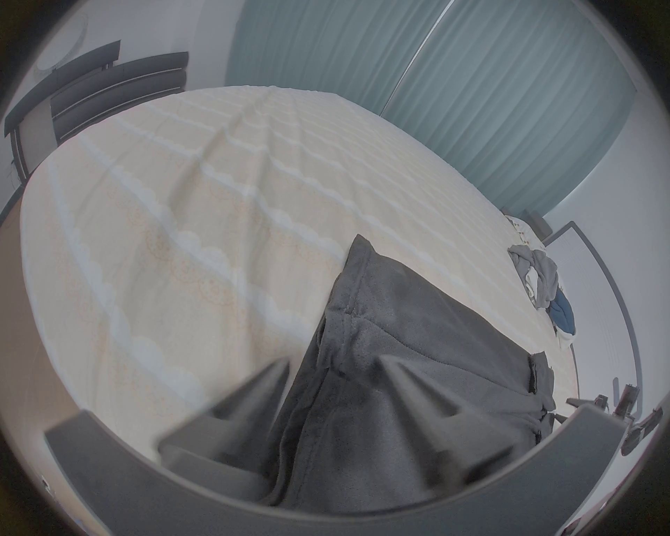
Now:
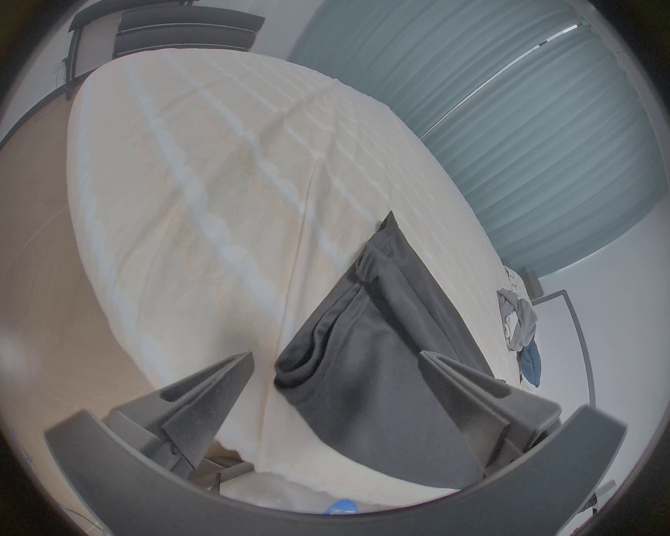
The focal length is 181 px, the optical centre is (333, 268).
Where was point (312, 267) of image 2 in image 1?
[264, 356]
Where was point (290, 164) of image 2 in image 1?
[214, 221]
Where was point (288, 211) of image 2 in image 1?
[218, 293]
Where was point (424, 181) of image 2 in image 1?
[395, 161]
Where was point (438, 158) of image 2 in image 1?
[405, 128]
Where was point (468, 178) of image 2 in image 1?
[441, 139]
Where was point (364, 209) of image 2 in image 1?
[322, 238]
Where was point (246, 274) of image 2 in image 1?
[192, 396]
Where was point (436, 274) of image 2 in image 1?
[436, 275]
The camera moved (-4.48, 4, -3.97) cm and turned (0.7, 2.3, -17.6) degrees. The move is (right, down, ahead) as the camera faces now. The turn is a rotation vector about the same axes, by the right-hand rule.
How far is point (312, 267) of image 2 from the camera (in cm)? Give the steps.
In image 1: (264, 356)
Lens distortion: too large to triangulate
Depth ≈ 13.7 cm
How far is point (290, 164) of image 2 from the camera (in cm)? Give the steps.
In image 1: (214, 221)
Lens distortion: too large to triangulate
Depth ≈ 16.9 cm
